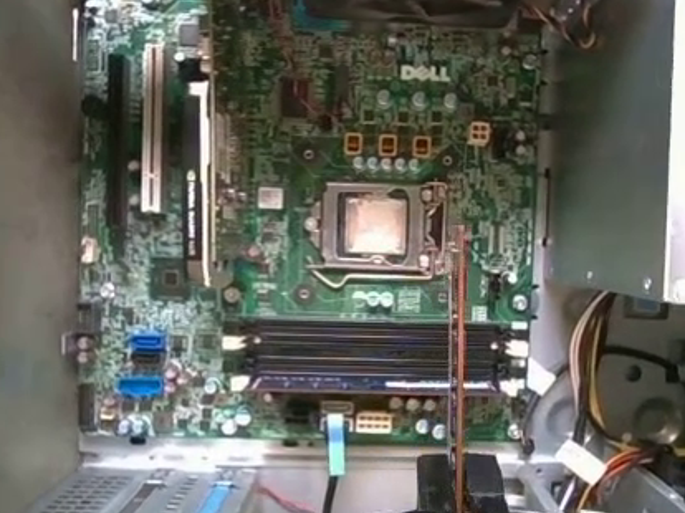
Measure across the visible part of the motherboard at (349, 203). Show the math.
True size ≈ 24.5 cm
Opposite edges: (82, 196), (535, 208)
Size in the image = √((535 - 82)² + (208 - 196)²) = 453 px
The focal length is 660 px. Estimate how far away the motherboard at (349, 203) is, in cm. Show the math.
Depth = focal length × true size / size in the image = 660 × 24.5 / 453 = 35.7 cm
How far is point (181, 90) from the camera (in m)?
0.345
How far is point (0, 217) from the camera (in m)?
0.278
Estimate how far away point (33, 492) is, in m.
0.310
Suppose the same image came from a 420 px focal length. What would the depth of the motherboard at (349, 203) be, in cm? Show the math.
Depth = focal length × true size / size in the image = 420 × 24.5 / 453 = 22.7 cm
